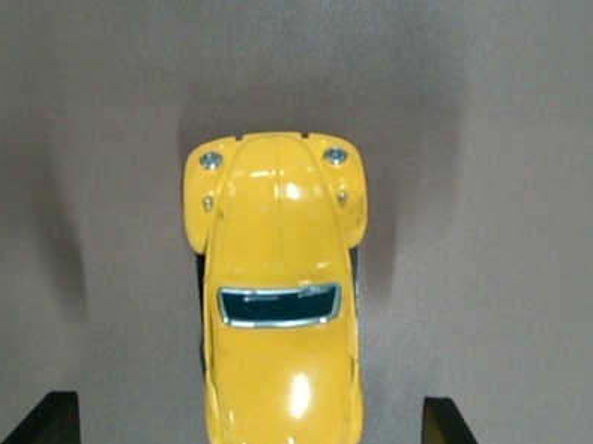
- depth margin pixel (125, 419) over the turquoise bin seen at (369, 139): no turquoise bin in this image
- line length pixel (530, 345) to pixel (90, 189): 0.15 meters
